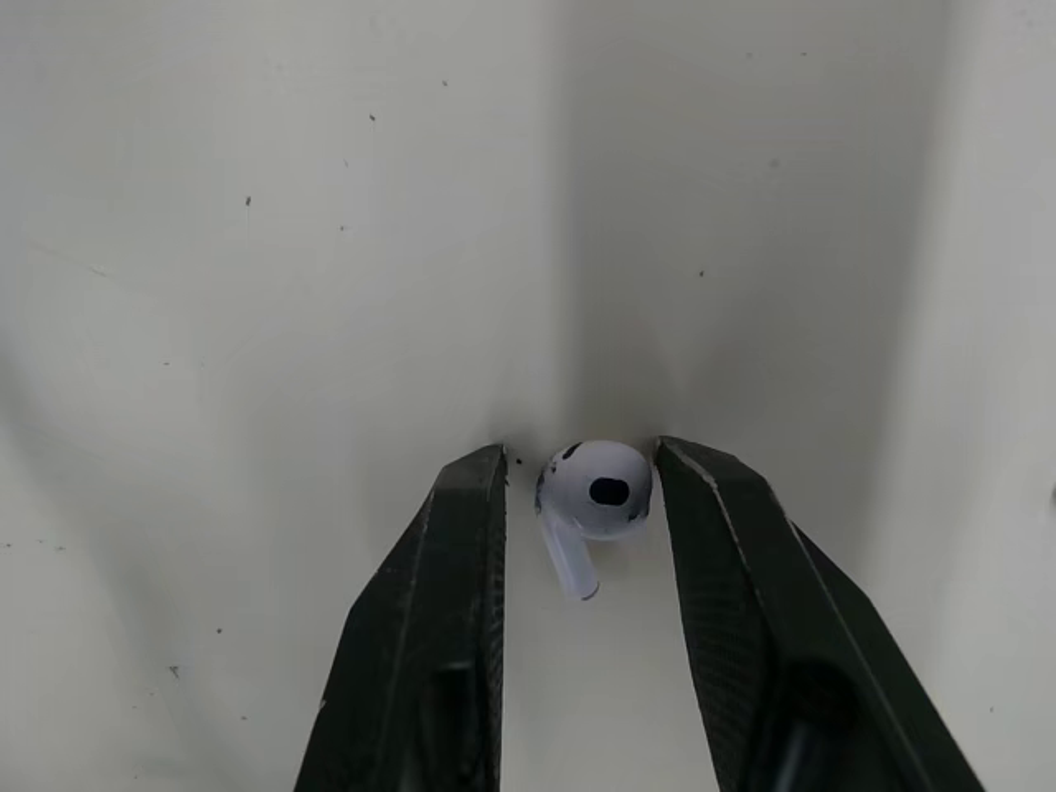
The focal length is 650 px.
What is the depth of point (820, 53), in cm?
8.0
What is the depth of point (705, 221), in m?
0.088
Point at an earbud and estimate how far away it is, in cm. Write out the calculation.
Position in the image: (596, 485)
Edges: (542, 520), (645, 520)
Apparent size = 645 - 542 = 103 px
True size ~ 1.5 cm
Distance = focal length * true size / apparent size = 650 * 1.5 / 103 = 9.5 cm
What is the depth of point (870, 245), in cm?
8.9
